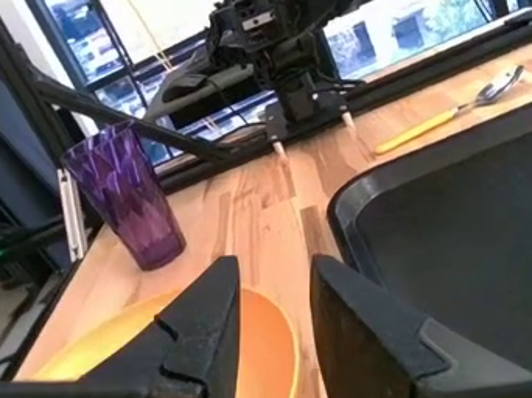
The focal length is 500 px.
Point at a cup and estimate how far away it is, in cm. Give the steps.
Position in the image: (126, 196)
Edge pixels: (93, 136), (166, 263)
Apparent size = √((166 − 93)² + (263 − 136)²) = 146 px
Physical size ≈ 16.5 cm
Depth = focal length × physical size / apparent size = 500 × 16.5 / 146 = 56.5 cm
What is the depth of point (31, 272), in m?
3.214
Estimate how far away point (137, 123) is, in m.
0.753
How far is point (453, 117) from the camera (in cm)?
58.7
